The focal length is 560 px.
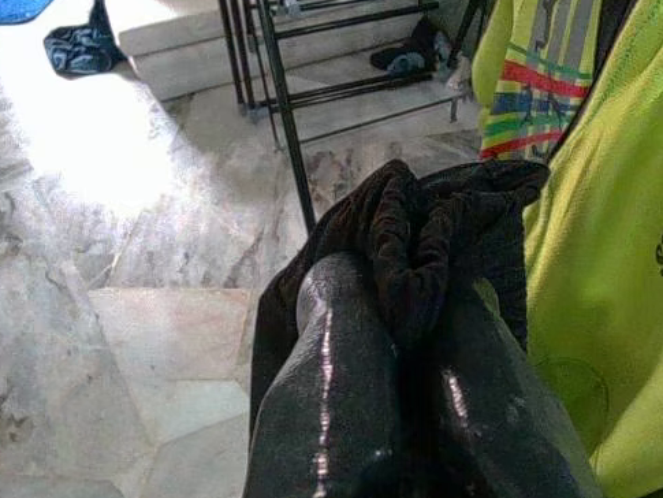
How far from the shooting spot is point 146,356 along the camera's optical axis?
0.944 meters

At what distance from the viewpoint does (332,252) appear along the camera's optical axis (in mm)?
89

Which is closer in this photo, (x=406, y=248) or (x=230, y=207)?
(x=406, y=248)

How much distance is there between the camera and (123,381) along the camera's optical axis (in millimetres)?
915

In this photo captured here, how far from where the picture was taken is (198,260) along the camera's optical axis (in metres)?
1.081

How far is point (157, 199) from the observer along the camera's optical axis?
3.978 ft

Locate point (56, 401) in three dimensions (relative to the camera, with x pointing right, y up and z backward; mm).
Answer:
(-443, -246, -900)

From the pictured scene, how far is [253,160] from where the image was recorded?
127.6 centimetres

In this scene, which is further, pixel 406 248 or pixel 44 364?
pixel 44 364

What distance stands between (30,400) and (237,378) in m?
0.334

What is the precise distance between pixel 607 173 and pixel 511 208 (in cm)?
16.9

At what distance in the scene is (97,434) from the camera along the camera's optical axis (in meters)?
0.859

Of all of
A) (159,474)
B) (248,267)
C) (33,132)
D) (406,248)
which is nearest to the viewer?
(406,248)

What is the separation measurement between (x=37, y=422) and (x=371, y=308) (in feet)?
3.191

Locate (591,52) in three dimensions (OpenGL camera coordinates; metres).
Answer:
(0.141, 0.107, -0.294)

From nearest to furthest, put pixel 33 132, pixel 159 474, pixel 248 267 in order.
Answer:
pixel 159 474
pixel 248 267
pixel 33 132

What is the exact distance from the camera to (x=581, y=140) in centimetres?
25.2

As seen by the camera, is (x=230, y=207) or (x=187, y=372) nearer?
(x=187, y=372)

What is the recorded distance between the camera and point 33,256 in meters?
1.123

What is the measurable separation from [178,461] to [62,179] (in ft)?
2.504

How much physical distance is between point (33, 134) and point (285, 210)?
28.60 inches

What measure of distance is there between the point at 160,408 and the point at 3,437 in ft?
0.789

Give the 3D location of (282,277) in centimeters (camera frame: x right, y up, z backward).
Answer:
(-1.1, -0.6, -12.0)
